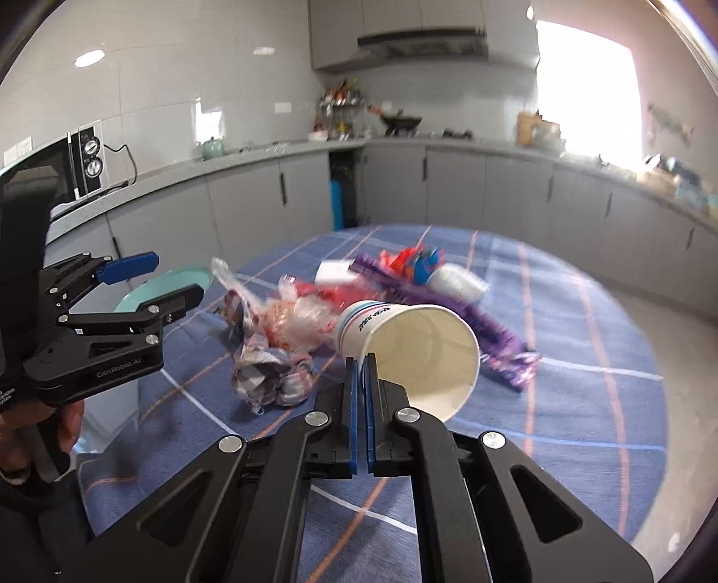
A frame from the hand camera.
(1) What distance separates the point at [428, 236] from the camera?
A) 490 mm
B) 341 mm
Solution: A
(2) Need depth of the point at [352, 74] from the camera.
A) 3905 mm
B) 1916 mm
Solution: B
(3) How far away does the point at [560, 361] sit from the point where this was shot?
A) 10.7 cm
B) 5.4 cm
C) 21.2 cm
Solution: C
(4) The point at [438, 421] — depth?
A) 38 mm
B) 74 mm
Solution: B
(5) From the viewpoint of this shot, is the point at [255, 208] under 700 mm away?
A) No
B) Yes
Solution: A
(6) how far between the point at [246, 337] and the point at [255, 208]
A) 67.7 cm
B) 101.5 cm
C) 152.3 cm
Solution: B
